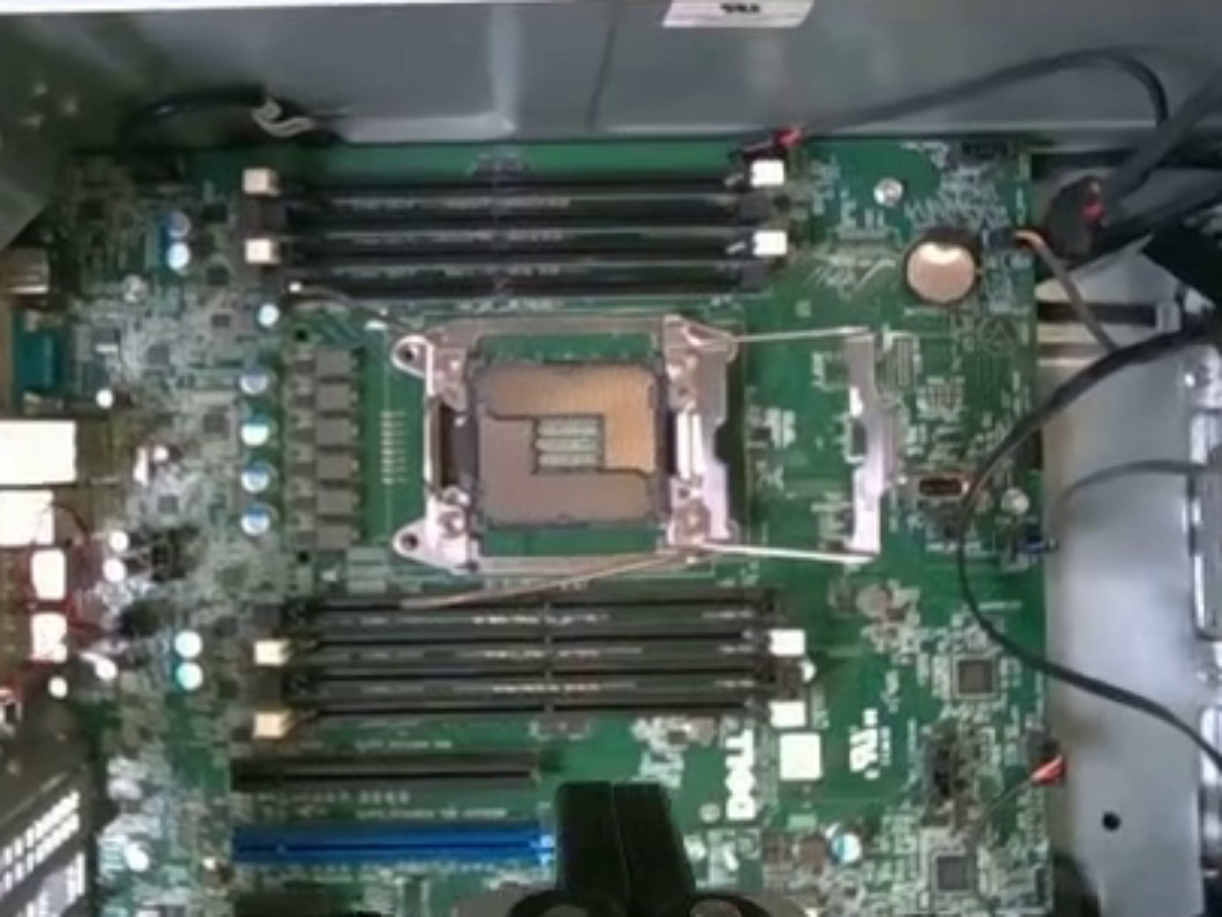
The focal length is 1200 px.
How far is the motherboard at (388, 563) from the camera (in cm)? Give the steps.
Real size: about 27.8 cm
Opposite edges: (13, 585), (955, 530)
Size in the image = sqrt((955 - 13)^2 + (585 - 530)^2) = 944 px
Distance = focal length * real size / size in the image = 1200 * 27.8 / 944 = 35.3 cm
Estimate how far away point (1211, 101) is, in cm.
27.3
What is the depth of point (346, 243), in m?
0.360
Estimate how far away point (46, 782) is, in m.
0.324
